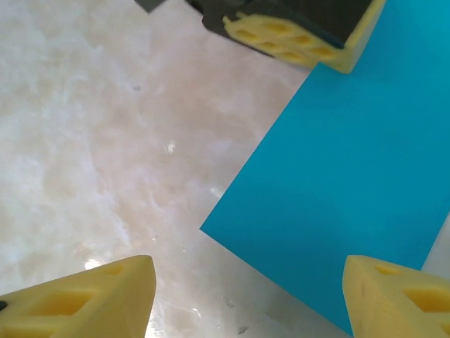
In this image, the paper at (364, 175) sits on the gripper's right.
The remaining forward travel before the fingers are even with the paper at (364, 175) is 7 cm.
